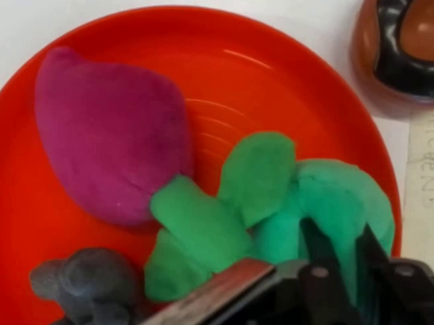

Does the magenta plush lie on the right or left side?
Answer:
left
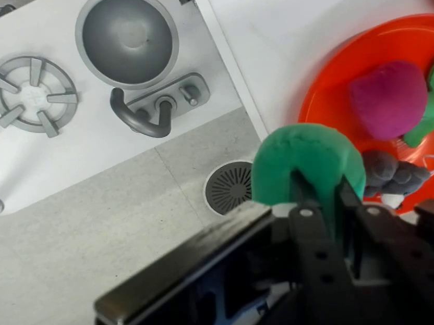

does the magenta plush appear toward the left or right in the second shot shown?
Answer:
right
